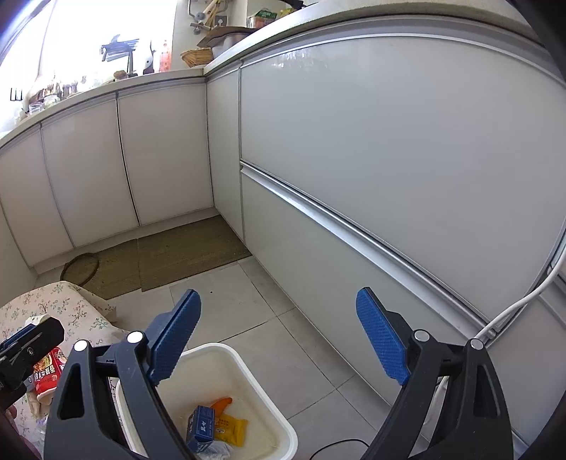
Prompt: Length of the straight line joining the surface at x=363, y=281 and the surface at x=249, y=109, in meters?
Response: 0.488 m.

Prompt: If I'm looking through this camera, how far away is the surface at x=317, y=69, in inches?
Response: 11.0 in.

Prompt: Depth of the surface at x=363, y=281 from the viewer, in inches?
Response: 13.2 in.

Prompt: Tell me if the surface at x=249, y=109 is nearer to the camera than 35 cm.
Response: No.

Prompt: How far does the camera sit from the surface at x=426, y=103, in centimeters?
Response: 16.7 cm.

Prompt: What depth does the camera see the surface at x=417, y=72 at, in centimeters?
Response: 15.6 cm.

